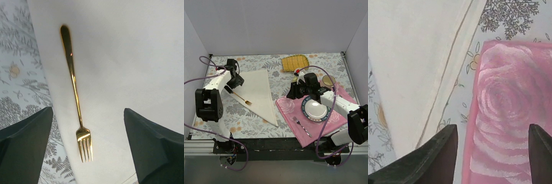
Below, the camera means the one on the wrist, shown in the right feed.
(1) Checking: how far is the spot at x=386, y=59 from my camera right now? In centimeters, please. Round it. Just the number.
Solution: 35
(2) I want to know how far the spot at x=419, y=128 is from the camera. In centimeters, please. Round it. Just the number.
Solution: 32
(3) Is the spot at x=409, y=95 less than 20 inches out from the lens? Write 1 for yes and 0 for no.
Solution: 1
